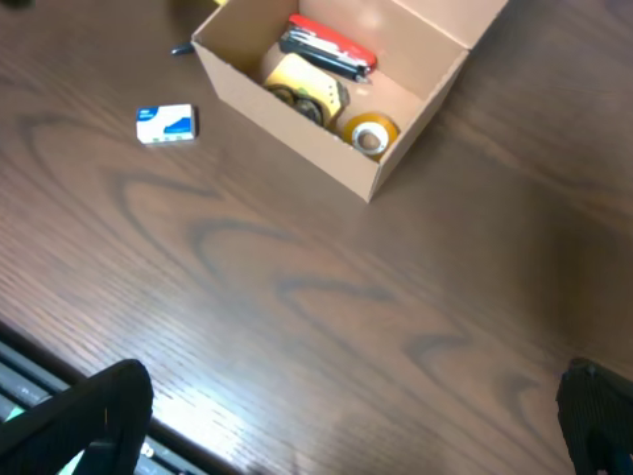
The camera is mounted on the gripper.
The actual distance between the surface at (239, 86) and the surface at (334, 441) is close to 0.327 meters.
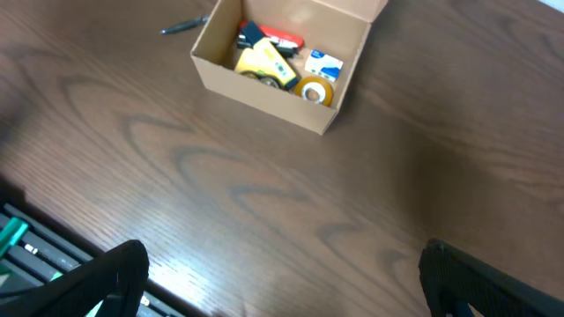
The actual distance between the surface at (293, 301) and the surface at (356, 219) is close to 0.140 meters.
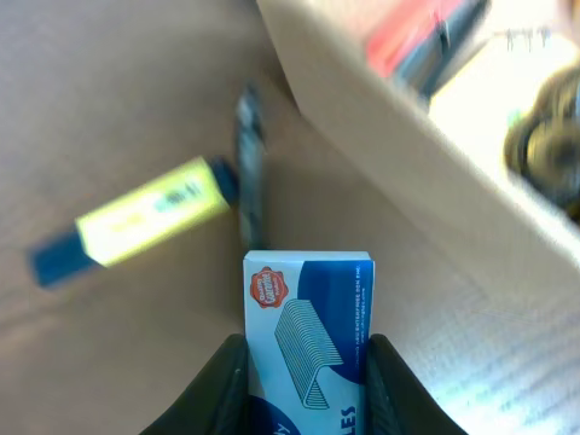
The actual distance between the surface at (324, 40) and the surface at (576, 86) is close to 0.126 meters.
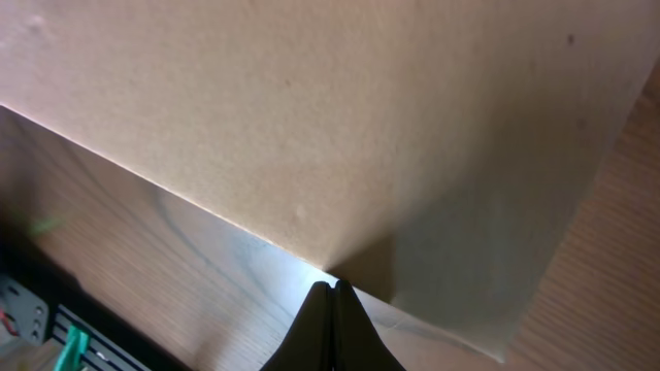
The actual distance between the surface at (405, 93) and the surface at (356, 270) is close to 0.047 meters.
